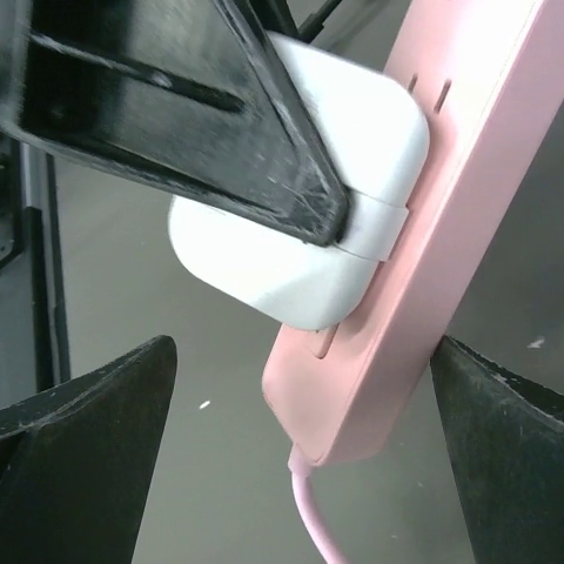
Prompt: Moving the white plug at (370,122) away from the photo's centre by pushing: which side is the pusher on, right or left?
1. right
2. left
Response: 2

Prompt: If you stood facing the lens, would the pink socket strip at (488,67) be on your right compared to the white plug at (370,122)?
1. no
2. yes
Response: 1

